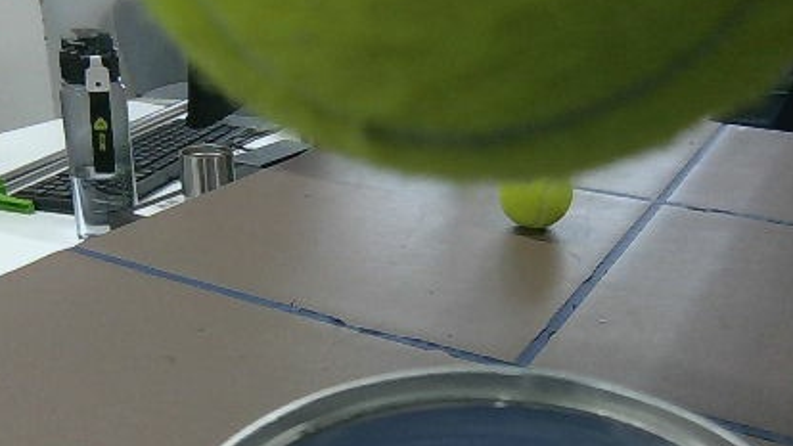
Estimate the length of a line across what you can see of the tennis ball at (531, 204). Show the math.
Physical size ≈ 5.9 cm
Edge pixels: (502, 204), (569, 204)
Size in the image = 569 - 502 = 67 px
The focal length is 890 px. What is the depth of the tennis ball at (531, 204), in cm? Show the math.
Depth = focal length · physical size / size in the image = 890 · 5.9 / 67 = 78.4 cm
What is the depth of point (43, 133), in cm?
146.0
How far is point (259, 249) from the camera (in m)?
0.75
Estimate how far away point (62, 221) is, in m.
1.09
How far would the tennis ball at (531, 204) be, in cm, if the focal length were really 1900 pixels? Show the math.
Depth = focal length · physical size / size in the image = 1900 · 5.9 / 67 = 167.3 cm
